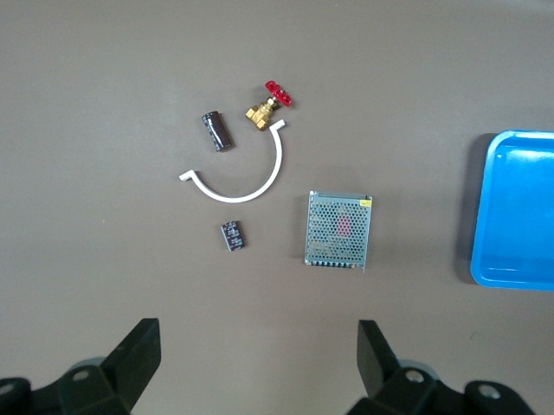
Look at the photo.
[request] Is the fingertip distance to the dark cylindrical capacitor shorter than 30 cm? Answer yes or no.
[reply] No.
